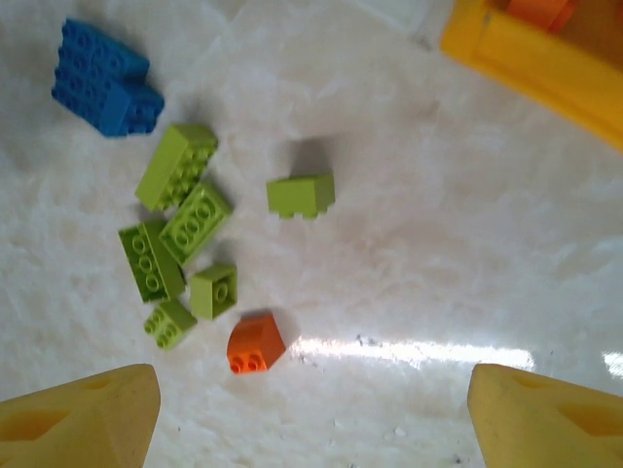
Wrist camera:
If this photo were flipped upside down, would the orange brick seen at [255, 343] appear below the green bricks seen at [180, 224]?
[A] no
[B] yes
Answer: A
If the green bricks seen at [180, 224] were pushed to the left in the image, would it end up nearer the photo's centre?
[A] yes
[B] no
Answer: B
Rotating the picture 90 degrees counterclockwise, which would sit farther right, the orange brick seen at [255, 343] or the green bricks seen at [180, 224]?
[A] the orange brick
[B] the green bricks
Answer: A
